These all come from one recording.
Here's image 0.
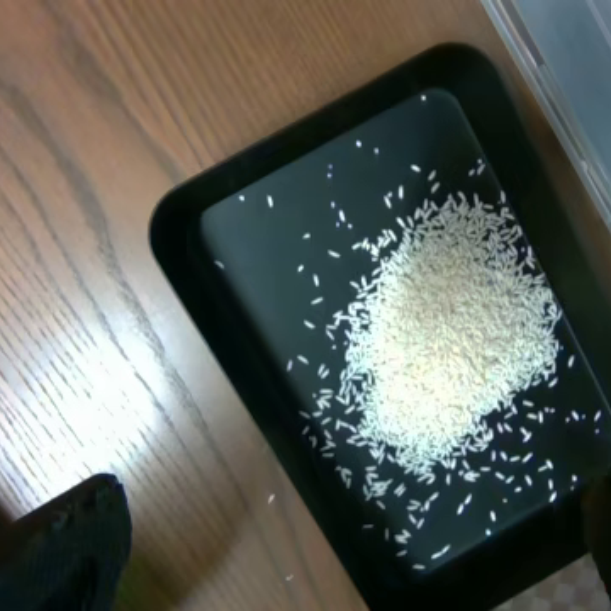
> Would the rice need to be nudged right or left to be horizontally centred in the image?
left
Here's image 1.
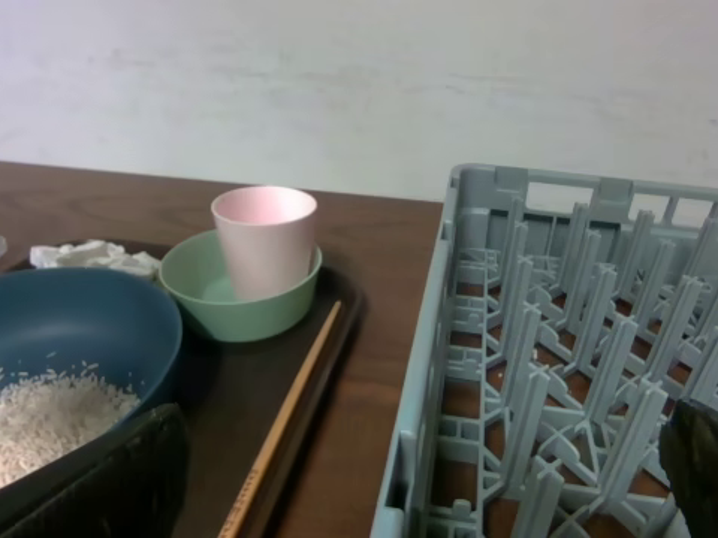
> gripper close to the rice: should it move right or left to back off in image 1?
right
